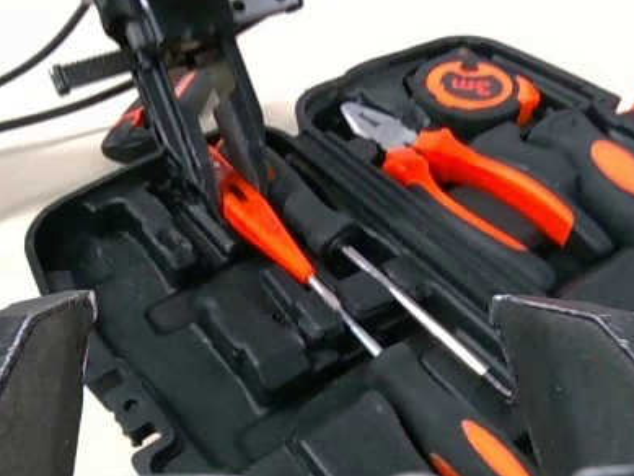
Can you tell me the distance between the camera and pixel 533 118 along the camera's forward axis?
356 millimetres

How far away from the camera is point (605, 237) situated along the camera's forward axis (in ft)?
0.910

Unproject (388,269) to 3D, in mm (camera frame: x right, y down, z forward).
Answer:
(28, 13, 263)

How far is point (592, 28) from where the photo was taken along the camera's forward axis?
45.2 centimetres

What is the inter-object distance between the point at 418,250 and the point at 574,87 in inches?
5.87

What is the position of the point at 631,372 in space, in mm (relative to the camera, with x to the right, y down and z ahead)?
(34, 15, 72)

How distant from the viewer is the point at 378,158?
324 millimetres

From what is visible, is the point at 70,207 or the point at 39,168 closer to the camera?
the point at 70,207

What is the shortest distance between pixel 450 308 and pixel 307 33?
0.878 ft

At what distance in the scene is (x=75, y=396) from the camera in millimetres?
87

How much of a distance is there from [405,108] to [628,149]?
0.106 meters

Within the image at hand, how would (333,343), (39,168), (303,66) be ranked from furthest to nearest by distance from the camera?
(303,66), (39,168), (333,343)

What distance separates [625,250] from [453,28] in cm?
23.8

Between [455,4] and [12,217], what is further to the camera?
[455,4]

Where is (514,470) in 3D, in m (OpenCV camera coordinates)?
(0.062, 0.073, 0.203)

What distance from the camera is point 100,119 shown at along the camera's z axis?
0.378 m

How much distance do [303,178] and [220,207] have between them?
4.4cm

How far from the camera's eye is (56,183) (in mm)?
336

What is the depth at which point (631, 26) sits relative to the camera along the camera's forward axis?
0.453 metres

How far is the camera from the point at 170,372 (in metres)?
0.245

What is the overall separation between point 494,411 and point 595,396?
0.514 feet

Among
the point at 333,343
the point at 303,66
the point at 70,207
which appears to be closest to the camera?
the point at 333,343

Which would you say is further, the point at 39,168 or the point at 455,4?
the point at 455,4
